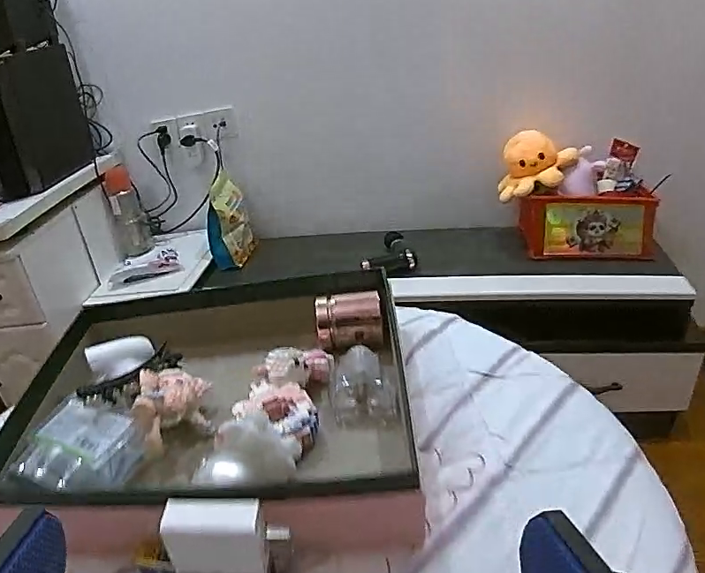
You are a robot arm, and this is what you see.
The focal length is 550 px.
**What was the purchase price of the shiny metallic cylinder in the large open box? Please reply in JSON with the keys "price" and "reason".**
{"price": null, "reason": "The price cannot be determined from the photo."}

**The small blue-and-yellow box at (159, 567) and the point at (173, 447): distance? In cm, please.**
Around 11.4 cm, point to point.

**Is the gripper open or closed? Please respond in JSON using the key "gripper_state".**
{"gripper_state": "open"}

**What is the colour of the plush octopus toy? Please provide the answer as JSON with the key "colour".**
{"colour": "orange"}

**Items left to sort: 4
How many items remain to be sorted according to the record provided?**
There are 4 items left to sort.

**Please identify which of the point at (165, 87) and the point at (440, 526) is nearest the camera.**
The point at (440, 526) is nearer the lens.

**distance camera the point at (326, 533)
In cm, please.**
The point at (326, 533) sits about 26.8 cm away.

